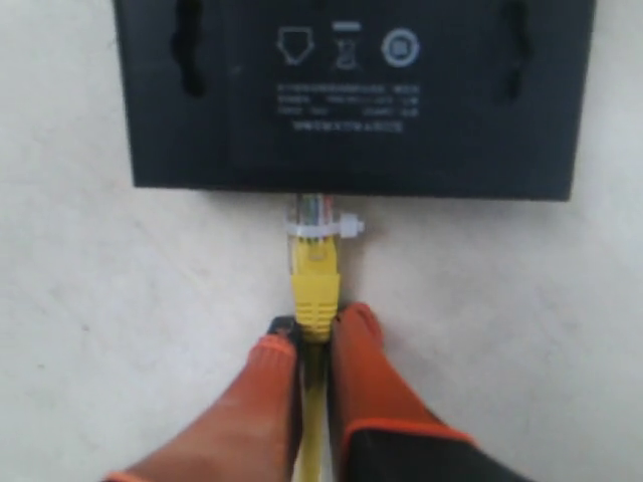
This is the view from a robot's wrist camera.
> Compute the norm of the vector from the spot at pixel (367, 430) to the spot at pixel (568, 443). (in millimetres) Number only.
89
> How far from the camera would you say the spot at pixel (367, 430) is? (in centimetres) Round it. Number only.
7
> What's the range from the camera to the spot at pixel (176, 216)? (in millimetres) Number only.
121
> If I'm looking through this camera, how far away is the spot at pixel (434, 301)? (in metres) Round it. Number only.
0.12
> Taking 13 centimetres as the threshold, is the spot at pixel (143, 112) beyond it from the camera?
Nope.
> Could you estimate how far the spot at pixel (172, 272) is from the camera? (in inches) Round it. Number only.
5
